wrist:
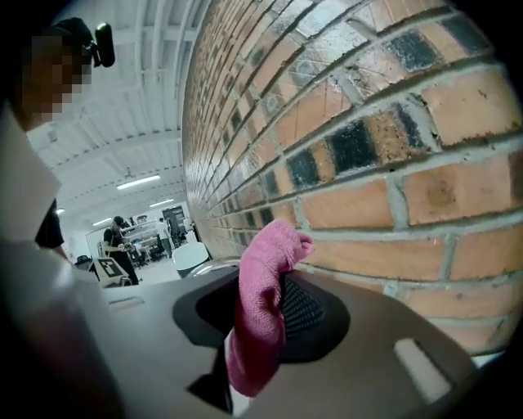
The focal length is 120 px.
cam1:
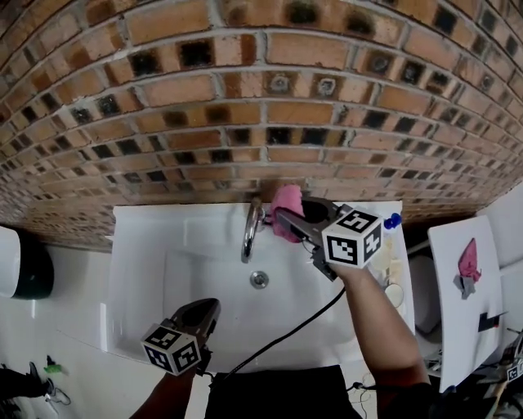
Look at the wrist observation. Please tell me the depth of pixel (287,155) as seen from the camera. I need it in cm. 17.1
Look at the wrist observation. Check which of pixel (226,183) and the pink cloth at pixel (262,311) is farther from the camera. pixel (226,183)
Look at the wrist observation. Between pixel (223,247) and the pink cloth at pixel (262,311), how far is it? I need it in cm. 73.3
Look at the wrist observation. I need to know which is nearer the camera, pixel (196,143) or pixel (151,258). pixel (196,143)
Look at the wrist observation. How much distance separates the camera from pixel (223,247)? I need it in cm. 74.3
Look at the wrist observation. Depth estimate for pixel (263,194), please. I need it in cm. 24.4
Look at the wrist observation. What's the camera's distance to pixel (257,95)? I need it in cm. 17.4
